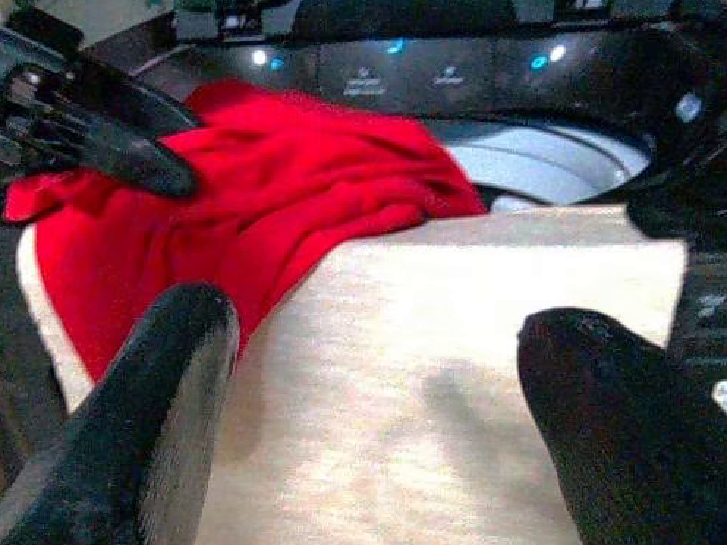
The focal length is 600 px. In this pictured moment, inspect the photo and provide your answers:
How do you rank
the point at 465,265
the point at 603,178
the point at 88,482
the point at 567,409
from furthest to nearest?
the point at 603,178
the point at 465,265
the point at 567,409
the point at 88,482

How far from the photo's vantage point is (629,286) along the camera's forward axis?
256 mm

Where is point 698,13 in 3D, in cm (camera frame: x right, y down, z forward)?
(26.7, -20.7, 48.4)

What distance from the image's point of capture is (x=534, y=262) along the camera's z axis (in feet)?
0.85

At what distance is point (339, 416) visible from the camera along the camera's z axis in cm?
30.7

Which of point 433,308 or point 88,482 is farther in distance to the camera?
point 433,308

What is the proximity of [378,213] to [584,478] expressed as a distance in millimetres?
222

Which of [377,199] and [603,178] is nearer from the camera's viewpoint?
[377,199]

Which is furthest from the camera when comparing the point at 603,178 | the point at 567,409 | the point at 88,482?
the point at 603,178

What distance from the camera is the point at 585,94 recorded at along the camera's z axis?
0.57 m

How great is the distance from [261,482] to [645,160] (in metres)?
0.38

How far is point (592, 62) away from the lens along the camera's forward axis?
1.814 ft

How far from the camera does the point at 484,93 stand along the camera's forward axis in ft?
1.95

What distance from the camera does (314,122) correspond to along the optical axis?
12.79 inches

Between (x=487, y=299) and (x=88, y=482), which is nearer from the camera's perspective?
(x=88, y=482)

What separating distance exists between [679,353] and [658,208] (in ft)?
0.27

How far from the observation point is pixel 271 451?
328 mm

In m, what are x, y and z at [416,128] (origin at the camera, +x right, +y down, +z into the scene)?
(0.032, -0.086, 0.355)

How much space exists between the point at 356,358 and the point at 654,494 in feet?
0.75

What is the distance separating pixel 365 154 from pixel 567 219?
0.11 m

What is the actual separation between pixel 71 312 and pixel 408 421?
18.4 cm

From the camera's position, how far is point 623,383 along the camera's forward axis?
0.244 ft

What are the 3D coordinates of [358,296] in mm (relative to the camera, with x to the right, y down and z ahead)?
(-3, 12, 278)
